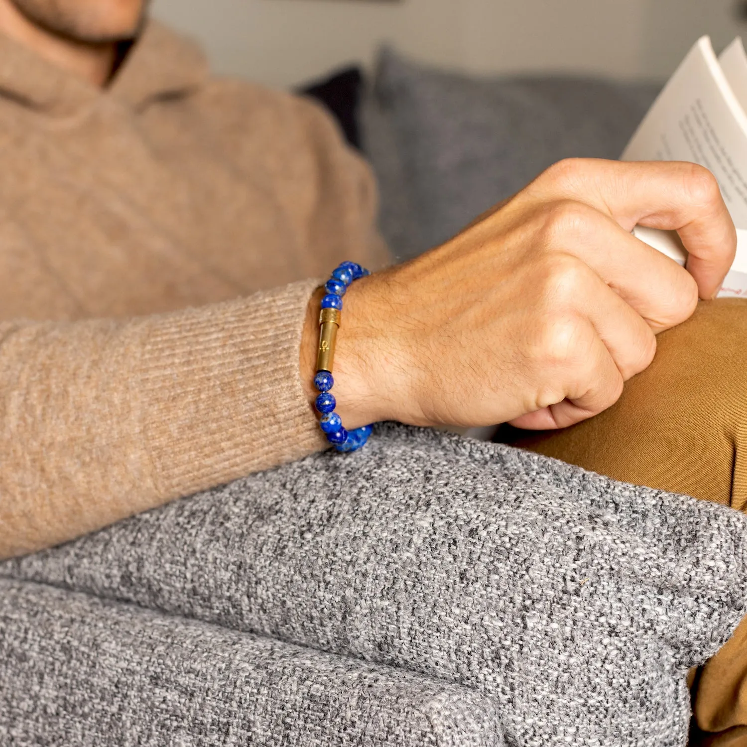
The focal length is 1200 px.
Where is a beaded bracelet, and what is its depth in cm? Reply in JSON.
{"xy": [328, 356], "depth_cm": 50.1}
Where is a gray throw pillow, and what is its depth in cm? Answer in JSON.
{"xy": [480, 139], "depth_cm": 99.8}
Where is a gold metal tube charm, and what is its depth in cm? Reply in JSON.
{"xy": [327, 338], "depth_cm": 50.3}
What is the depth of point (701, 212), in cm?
47.1
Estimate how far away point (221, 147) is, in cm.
90.7
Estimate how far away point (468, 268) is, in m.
0.492
